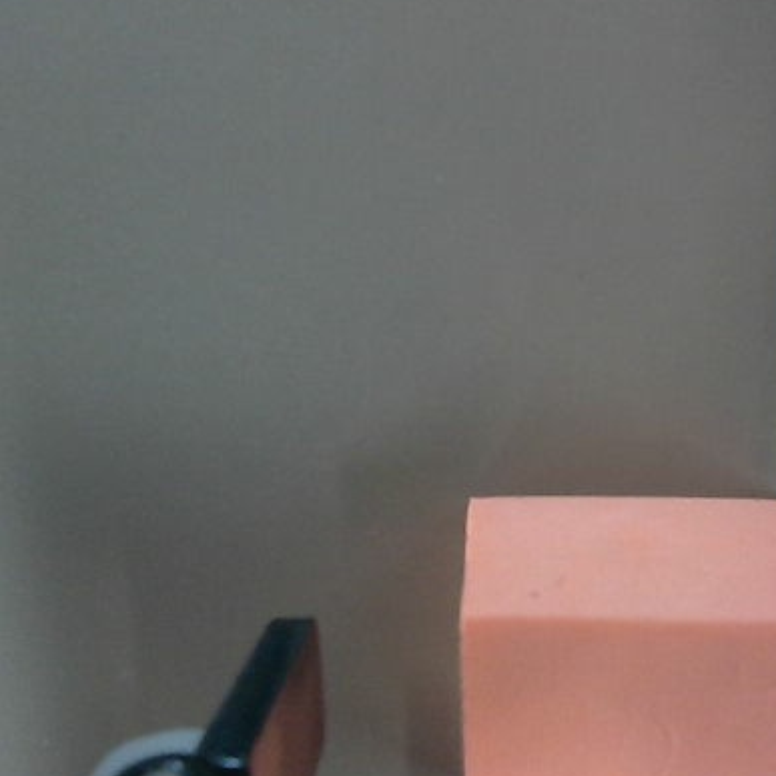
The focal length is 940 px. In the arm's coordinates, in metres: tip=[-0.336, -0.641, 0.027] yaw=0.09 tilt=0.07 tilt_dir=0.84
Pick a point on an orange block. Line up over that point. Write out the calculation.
Orange block: pixel (692, 674)
Going straight down, the gripper lands at: (595, 643)
Offset right in the image ≈ 0.010 m
Offset up in the image ≈ 0.010 m (as if seen from straight overhead; perspective puts the point's pixel below the landing spot)
Image right, in the arm's axes = (cos(yaw), sin(yaw)) = (cos(0.09), sin(0.09)) = (0.996, 0.090)
Image up, in the arm's axes = (-sin(yaw), cos(yaw)) = (-0.090, 0.996)
Move = offset right × image right + offset up × image up = 0.010 × (0.996, 0.090) + 0.010 × (-0.090, 0.996) = (0.009, 0.011) m
Target = tip + move = (-0.336, -0.641) + (0.009, 0.011) = (-0.327, -0.630) m
Distance to move = √(0.009² + 0.011²) = 0.014 m
Lined up before the move (within 0.02 m)? 0.014 < 0.02, so yes
